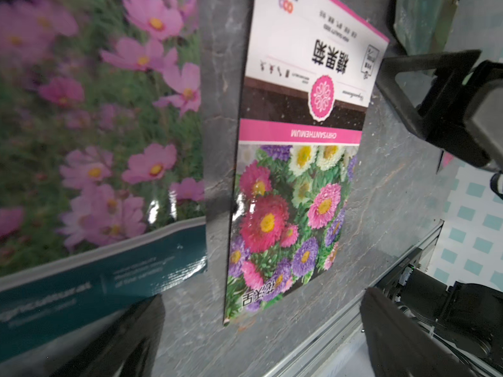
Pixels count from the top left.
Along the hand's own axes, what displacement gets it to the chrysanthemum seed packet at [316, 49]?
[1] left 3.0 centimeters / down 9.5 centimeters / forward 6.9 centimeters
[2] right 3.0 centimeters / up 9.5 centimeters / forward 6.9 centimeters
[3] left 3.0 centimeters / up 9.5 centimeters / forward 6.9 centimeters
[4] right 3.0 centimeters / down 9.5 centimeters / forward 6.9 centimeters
2
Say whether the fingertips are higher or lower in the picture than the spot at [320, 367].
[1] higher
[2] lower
1
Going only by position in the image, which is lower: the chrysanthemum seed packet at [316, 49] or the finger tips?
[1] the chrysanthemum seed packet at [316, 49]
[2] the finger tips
2
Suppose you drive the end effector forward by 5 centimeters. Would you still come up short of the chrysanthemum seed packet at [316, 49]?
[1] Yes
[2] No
1
